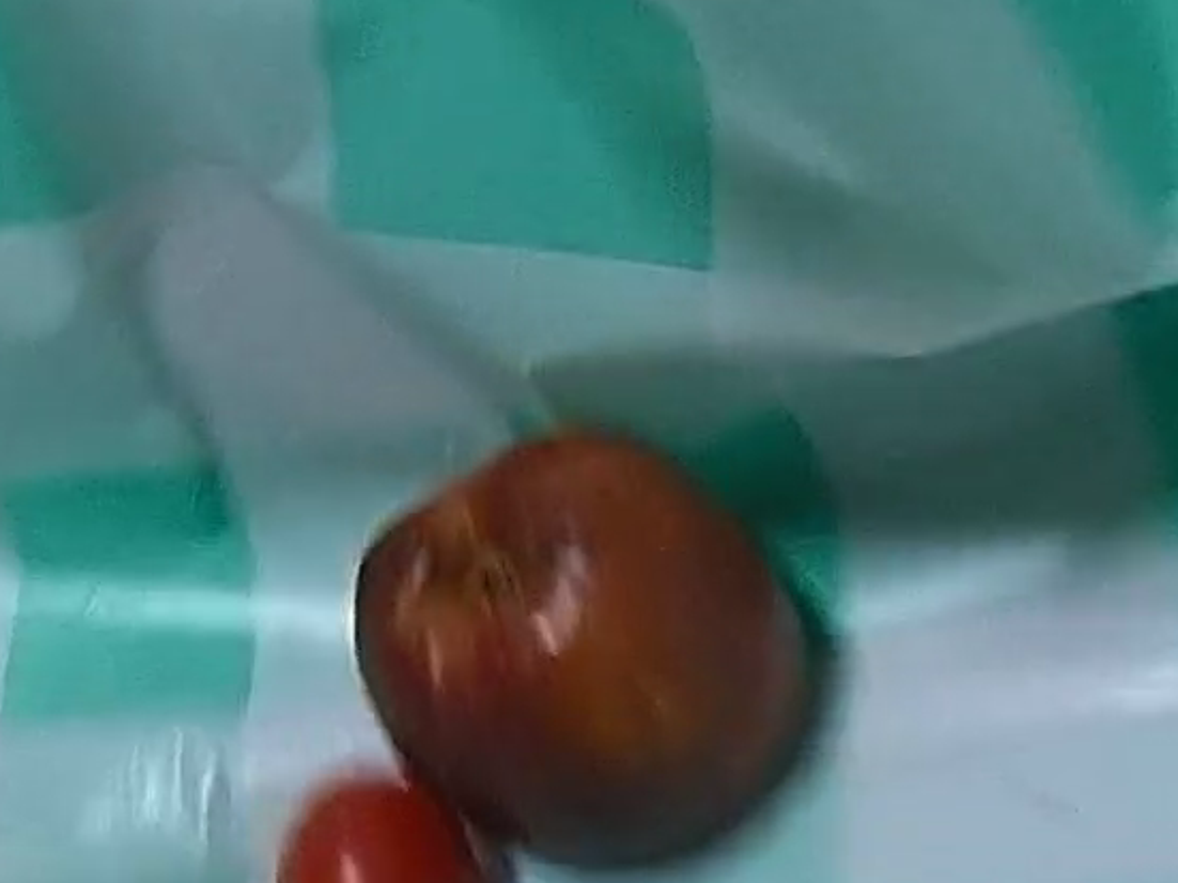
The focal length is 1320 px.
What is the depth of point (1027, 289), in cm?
15.2
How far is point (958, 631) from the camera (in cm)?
21.0
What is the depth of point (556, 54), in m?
0.15
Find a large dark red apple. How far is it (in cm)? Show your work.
Pixel: (582, 646)
Opposite edges: (473, 471), (698, 846)
Span in pixels = √((698 - 473)² + (846 - 471)²) = 437 px
True span ≈ 6.4 cm
Distance from the camera = focal length × true span / span in pixels = 1320 × 6.4 / 437 = 19.3 cm
